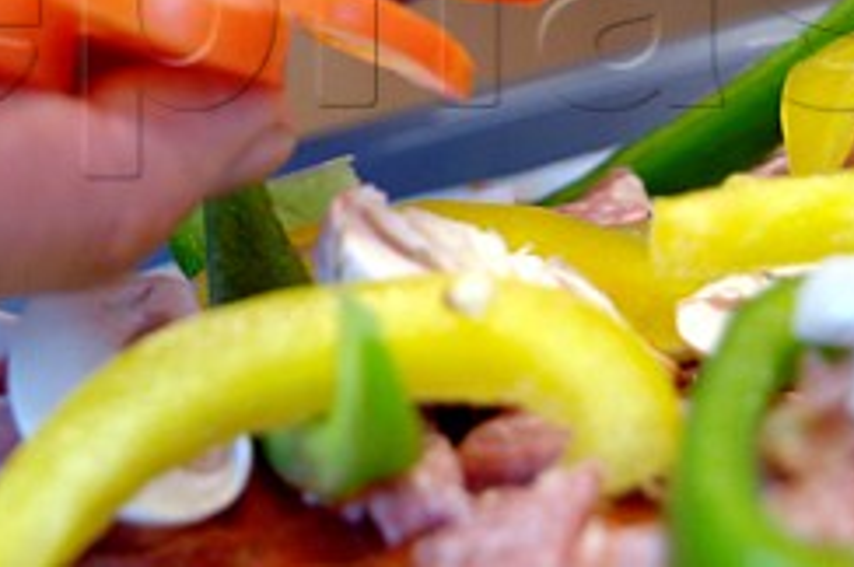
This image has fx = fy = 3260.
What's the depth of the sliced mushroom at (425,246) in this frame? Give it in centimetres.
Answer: 40.9
